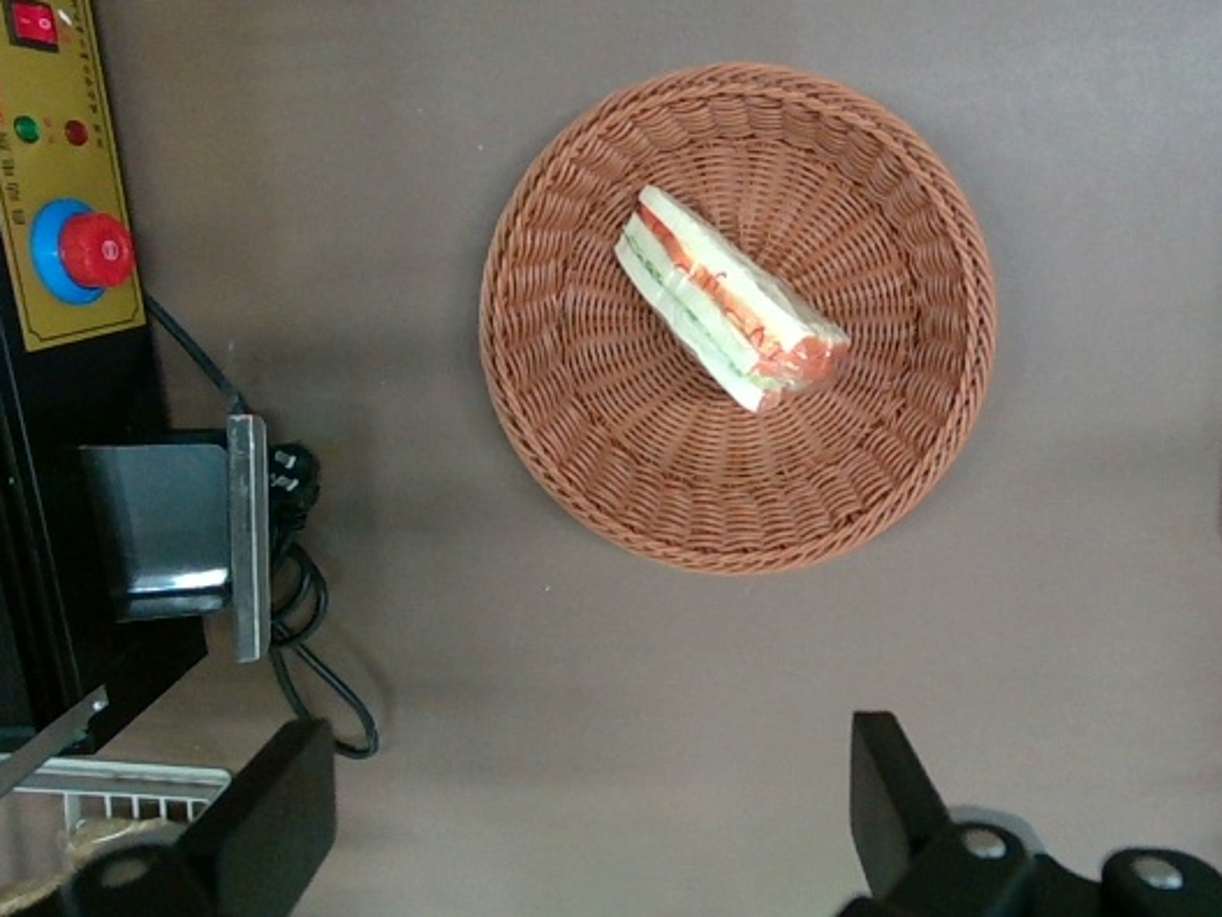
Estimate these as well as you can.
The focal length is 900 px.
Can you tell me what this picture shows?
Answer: A wrapped sandwich lies in a round wicker basket on a grey-brown surface, with a black machine with a gold control panel at the left and dark gripper fingers at the bottom.
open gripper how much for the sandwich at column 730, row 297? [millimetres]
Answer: 57 mm.
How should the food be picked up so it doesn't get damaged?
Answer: Gently, without squeezing it.
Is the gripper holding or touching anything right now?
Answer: No, its jaws are open and nothing is held between them.
